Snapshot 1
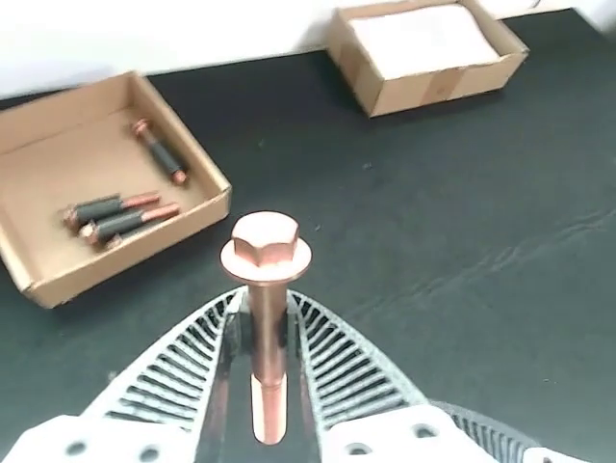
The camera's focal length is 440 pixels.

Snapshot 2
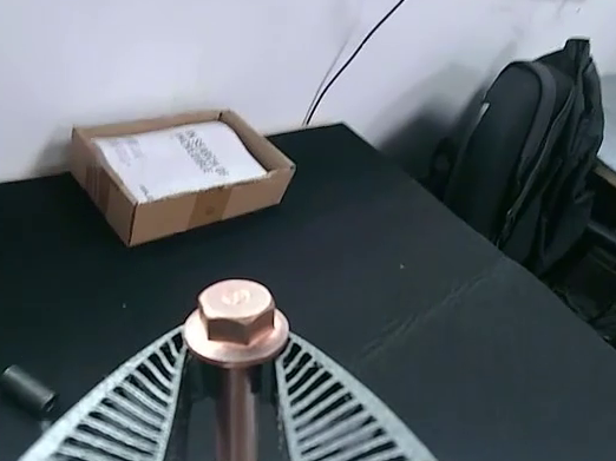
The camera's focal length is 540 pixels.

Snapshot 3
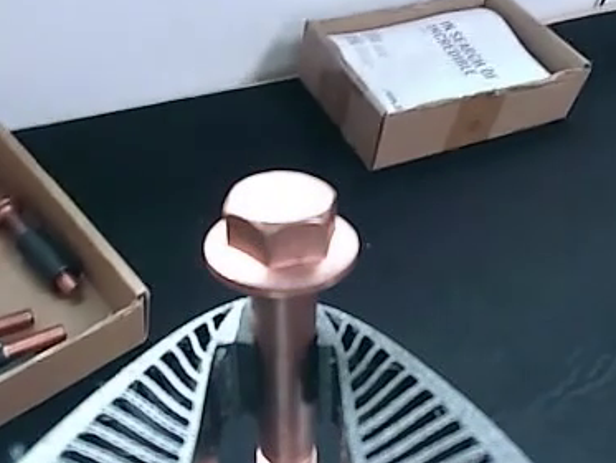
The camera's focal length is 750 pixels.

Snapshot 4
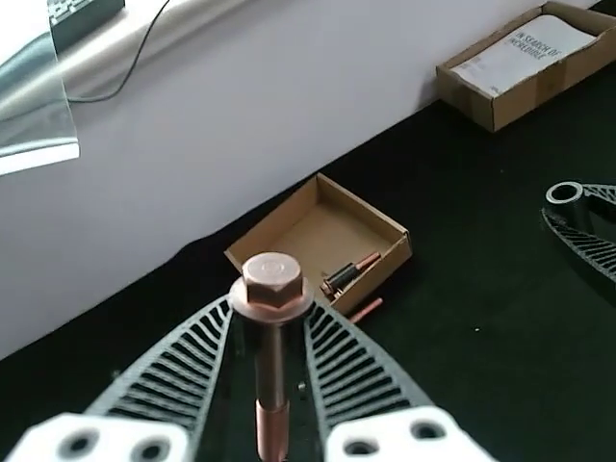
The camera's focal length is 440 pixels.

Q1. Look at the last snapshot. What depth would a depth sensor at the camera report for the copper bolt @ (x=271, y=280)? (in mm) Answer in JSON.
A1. {"value_mm": 112}

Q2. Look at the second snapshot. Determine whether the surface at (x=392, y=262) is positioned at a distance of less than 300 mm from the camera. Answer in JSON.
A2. {"value": false}

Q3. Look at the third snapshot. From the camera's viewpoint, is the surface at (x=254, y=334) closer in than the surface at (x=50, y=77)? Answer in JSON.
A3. {"value": true}

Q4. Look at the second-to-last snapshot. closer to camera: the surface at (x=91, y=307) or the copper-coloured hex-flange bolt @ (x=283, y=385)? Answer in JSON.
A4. {"value": "copper-coloured hex-flange bolt @ (x=283, y=385)"}

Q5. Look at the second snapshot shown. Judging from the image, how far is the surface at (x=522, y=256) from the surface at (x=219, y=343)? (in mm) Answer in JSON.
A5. {"value_mm": 968}

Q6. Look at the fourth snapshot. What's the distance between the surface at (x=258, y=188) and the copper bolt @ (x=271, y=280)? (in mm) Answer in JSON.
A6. {"value_mm": 484}

